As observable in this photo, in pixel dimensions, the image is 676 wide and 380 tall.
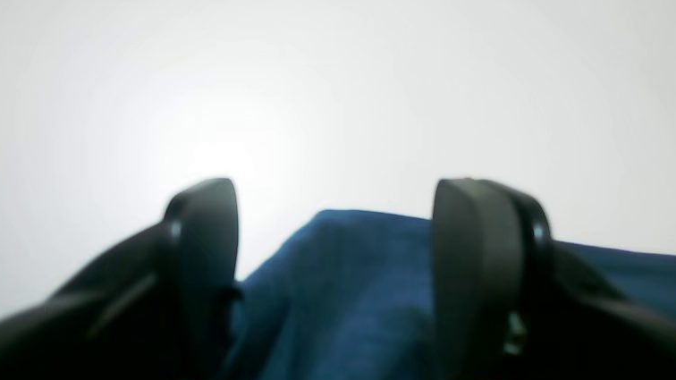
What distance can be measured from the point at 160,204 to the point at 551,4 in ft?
0.67

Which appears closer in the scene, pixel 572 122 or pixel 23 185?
pixel 23 185

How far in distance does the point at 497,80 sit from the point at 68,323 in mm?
201

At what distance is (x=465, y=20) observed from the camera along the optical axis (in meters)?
0.23

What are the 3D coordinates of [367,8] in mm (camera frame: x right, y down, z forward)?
(13, -77, 218)

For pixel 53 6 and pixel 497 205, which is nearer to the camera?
pixel 497 205

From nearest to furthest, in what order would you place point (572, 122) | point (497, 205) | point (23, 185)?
point (497, 205), point (23, 185), point (572, 122)

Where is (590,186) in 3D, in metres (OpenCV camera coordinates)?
(0.110, -0.001, 0.213)

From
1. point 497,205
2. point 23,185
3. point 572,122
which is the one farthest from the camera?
point 572,122

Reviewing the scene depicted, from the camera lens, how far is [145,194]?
6.66 inches

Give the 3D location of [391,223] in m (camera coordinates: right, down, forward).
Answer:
(0.020, 0.013, 0.180)

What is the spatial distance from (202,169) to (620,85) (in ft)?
0.64

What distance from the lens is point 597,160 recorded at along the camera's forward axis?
218 millimetres

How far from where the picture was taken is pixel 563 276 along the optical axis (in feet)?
0.26

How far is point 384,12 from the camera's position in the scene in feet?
0.72

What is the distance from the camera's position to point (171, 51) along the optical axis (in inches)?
7.48

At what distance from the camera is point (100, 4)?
19.0cm

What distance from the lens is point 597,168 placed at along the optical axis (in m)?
0.22

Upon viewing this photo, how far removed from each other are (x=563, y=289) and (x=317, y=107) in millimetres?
137

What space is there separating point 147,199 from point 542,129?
166 millimetres

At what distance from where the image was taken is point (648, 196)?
217 millimetres

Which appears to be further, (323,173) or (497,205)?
(323,173)

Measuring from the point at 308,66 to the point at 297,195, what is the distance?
0.06m
